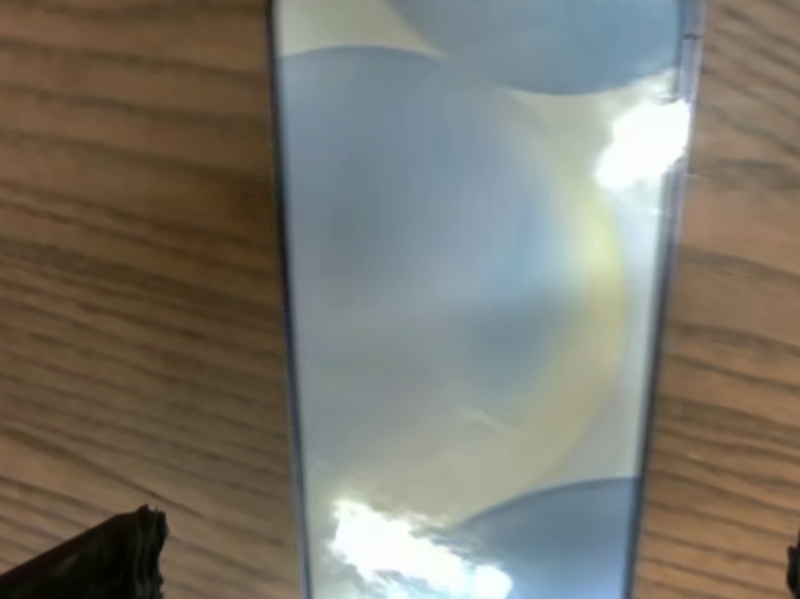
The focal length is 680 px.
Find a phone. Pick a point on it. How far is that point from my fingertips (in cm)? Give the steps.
Where the fingertips would meet: pixel (477, 554), depth ~ 9.5 cm
Phone: pixel (473, 295), depth ~ 13.1 cm
Forward = object depth - fingertip depth = 13.1 - 9.5 = 3.6 cm
Right of the fingertips ~ -0.1 cm
Down from the fingertips ~ -3.8 cm
Straight-line distance = sqrt(forward**2 + right**2 + down**2) = sqrt(3.6**2 + (-0.1)**2 + (-3.8)**2) = 5.2 cm
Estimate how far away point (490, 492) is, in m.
0.145
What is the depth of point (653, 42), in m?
0.120
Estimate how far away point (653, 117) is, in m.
0.124
